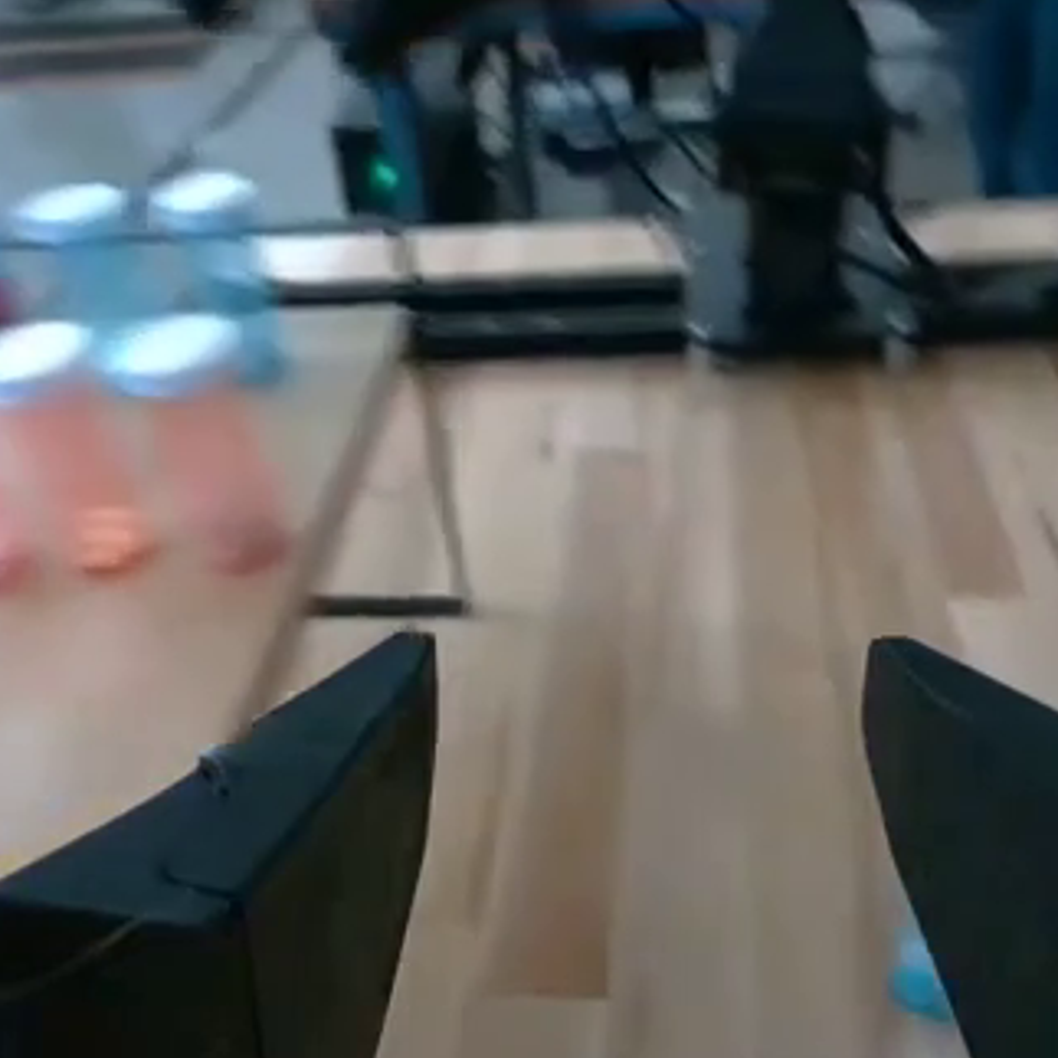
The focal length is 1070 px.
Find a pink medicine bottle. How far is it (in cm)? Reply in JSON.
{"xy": [168, 365], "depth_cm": 23.6}
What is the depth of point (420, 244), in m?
0.75
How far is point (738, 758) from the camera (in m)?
0.39
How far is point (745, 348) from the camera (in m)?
0.59
